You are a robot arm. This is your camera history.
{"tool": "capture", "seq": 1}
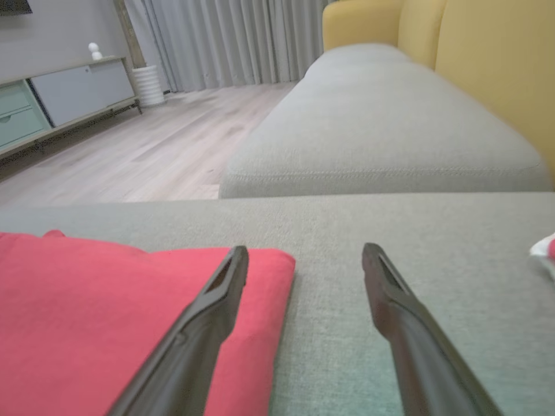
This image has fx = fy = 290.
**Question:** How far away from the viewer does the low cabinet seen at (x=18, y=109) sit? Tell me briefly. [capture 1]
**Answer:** About 181.9 cm from the camera.

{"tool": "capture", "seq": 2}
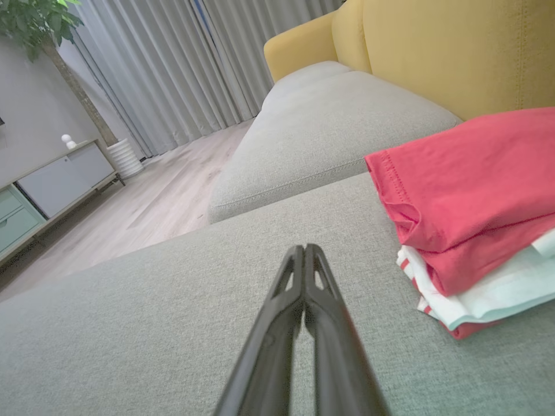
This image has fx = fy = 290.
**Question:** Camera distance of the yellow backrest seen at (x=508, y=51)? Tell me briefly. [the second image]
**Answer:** Looks like 40.5 cm.

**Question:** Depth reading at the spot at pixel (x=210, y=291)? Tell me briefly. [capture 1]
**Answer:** It's roughly 8.7 cm from the lens.

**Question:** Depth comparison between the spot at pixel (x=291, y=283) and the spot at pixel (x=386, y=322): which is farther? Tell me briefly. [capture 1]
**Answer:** That's the spot at pixel (x=291, y=283).

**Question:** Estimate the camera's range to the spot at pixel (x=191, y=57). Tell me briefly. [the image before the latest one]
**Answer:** I'd estimate 353.6 cm.

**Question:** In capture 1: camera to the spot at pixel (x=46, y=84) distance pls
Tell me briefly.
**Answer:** Estimated at 197.0 cm.

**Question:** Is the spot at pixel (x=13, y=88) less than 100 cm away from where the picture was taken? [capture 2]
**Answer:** no

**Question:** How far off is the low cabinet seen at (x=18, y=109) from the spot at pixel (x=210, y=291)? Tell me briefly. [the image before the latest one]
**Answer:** That's roughly 239.5 cm.

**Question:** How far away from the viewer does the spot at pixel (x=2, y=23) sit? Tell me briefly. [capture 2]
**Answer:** Its depth is about 246.0 cm.

